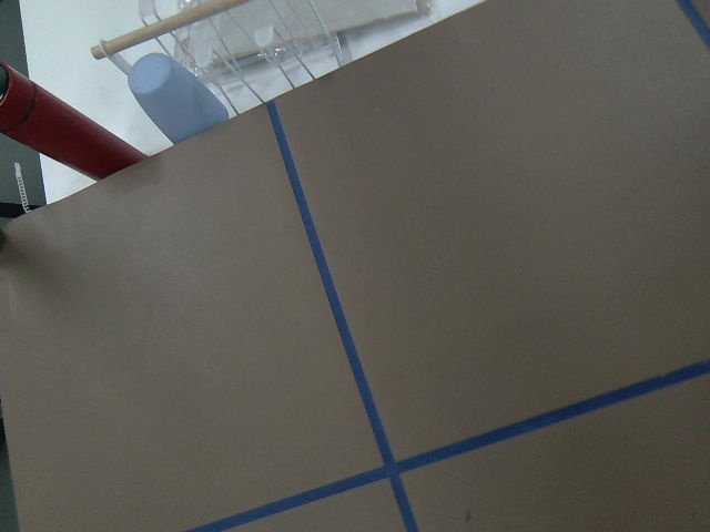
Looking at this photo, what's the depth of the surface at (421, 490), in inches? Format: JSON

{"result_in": 17.2}

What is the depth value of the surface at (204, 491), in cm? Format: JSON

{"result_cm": 48.5}

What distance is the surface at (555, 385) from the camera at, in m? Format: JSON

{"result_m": 0.428}

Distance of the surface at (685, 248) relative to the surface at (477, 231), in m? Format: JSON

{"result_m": 0.168}

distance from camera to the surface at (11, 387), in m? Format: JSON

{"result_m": 0.568}

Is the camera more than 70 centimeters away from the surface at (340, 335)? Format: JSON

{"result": false}

